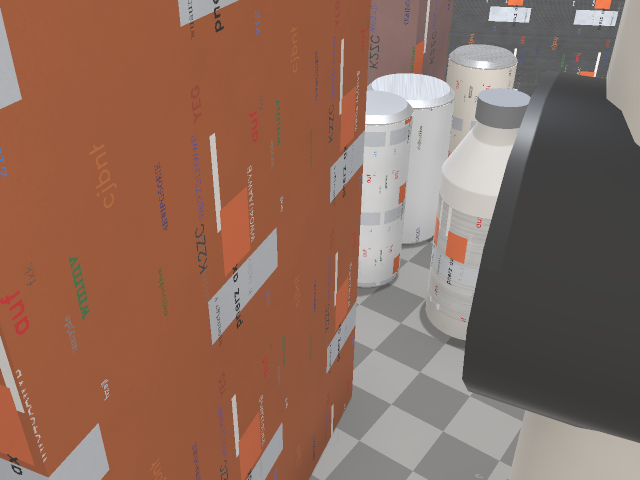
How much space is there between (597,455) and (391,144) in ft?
0.912

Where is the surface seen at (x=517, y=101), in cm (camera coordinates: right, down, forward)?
(11.2, -7.8, 38.4)

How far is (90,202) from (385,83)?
1.293 ft

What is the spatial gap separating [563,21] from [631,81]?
270.3 centimetres

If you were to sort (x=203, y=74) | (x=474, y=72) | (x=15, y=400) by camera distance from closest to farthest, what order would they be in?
(x=15, y=400) < (x=203, y=74) < (x=474, y=72)

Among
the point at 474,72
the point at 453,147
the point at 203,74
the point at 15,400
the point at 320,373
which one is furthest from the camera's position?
the point at 453,147

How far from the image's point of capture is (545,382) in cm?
16.6

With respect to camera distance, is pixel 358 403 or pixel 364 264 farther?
pixel 364 264

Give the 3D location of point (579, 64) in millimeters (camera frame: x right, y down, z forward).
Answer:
(1018, -689, 2672)

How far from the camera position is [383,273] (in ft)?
1.601

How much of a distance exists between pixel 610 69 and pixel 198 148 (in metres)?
0.107

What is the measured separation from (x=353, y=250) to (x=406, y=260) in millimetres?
196

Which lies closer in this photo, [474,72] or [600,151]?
[600,151]

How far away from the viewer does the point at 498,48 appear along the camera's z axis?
546mm

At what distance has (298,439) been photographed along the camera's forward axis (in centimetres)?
32.2

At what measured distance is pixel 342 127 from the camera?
283 millimetres

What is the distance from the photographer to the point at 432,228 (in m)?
0.544

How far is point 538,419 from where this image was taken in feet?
0.679

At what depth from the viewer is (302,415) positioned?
1.047 ft

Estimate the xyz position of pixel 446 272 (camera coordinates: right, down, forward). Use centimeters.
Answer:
(8.0, 2.1, 43.3)

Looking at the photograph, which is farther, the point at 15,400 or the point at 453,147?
the point at 453,147

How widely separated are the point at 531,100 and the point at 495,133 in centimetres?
22.8

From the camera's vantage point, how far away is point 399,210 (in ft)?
1.536
